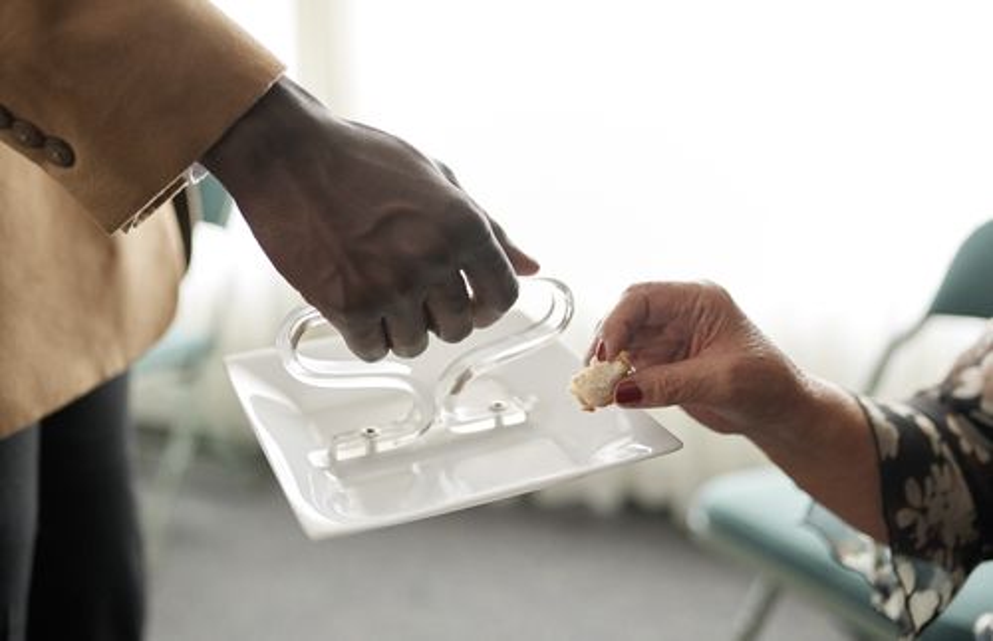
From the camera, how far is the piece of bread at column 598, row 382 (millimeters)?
The depth is 967mm.

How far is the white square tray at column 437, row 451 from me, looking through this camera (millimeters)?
Roughly 983mm from the viewpoint.

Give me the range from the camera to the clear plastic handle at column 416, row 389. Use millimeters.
Its depth is about 1030mm.

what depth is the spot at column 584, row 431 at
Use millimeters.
It's roughly 988mm from the lens.

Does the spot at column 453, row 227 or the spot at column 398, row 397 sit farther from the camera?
The spot at column 398, row 397 is farther.

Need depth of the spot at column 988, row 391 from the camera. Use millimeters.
Its depth is about 1095mm.

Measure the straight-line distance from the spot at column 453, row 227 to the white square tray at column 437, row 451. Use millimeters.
Close to 173mm.

